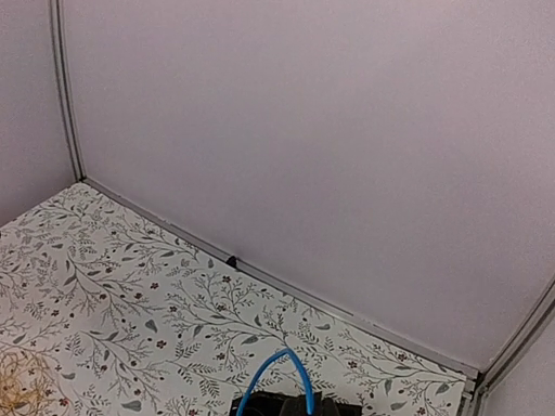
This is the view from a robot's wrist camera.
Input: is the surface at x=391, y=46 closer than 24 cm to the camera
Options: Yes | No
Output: No
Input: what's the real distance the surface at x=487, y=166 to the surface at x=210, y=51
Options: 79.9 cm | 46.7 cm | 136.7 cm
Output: 46.7 cm
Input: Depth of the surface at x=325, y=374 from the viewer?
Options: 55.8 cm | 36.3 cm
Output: 55.8 cm
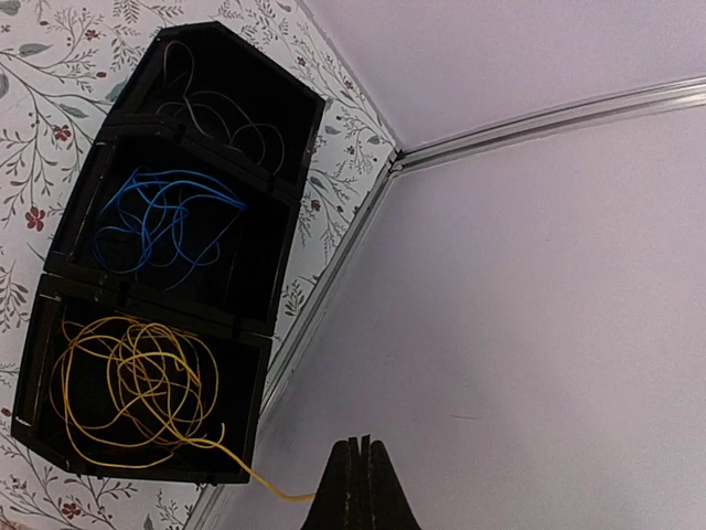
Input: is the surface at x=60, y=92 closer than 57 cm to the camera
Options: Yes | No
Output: Yes
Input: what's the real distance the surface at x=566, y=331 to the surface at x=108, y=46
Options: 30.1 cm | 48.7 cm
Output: 48.7 cm
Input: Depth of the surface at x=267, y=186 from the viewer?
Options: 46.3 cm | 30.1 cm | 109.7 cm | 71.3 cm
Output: 30.1 cm
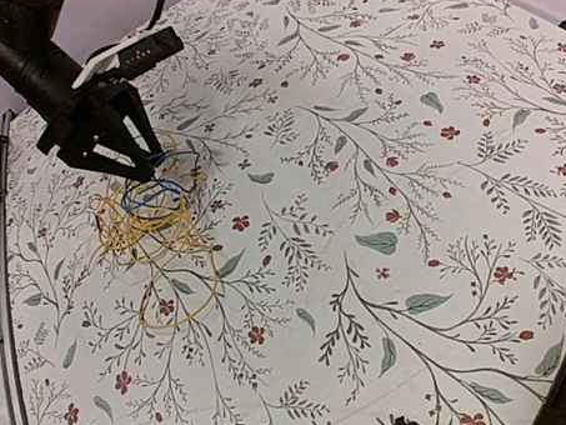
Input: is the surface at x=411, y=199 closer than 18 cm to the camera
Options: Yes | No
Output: No
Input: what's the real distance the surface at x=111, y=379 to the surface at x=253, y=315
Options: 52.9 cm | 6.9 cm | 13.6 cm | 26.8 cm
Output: 13.6 cm
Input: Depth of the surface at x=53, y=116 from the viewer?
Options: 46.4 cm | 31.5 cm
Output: 31.5 cm
